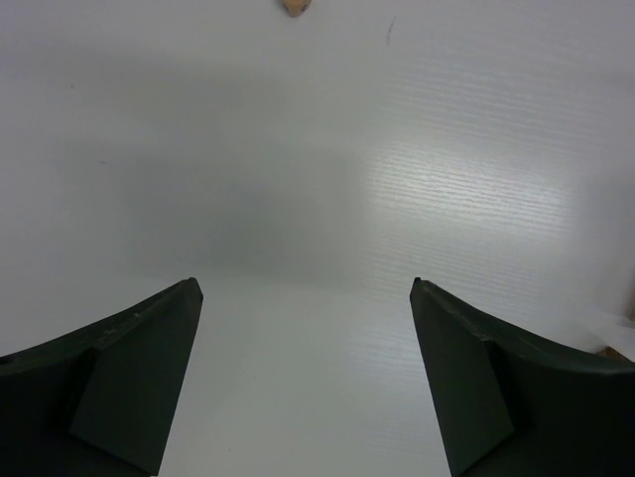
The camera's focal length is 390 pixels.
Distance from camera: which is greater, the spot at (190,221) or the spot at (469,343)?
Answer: The spot at (190,221).
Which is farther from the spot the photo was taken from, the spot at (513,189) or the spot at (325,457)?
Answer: The spot at (325,457).
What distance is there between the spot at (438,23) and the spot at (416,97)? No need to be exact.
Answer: 0.05m.
